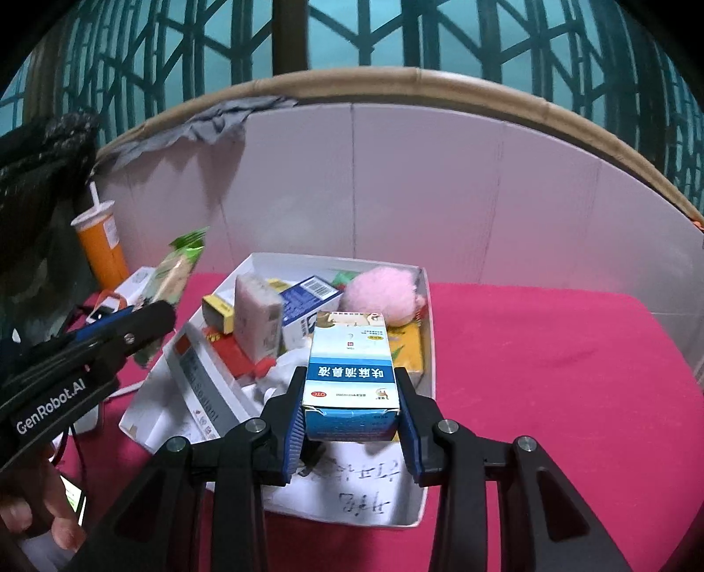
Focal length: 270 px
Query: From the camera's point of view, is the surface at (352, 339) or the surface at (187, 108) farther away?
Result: surface at (187, 108)
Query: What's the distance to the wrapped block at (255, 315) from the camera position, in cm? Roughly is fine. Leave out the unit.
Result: 22
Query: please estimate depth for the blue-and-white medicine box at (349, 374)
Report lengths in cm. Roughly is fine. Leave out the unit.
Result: 11
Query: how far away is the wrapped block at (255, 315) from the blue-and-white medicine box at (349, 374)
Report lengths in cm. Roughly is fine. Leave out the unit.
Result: 13
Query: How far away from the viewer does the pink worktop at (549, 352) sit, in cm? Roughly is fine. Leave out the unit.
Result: 27
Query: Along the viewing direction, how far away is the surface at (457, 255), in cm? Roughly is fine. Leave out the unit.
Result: 37
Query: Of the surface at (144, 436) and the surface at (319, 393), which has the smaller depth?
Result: surface at (319, 393)
